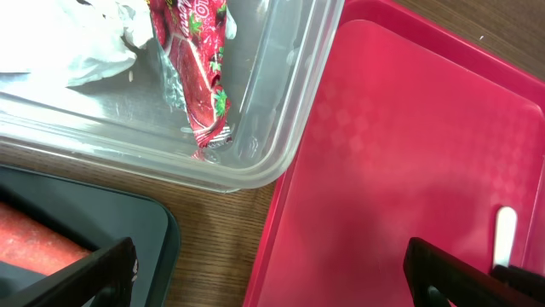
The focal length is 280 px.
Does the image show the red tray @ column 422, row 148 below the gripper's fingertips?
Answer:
no
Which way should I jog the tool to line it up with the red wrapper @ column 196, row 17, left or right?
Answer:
left
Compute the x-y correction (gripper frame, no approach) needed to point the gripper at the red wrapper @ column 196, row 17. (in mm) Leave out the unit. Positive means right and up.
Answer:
-47, 73
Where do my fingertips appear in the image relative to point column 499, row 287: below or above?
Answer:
above
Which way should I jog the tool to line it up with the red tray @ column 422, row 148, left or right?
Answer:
right
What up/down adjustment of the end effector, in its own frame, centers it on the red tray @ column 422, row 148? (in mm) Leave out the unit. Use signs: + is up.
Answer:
-32
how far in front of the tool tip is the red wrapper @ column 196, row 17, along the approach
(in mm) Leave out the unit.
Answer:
120
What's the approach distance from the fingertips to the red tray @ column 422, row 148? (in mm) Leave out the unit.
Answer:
154
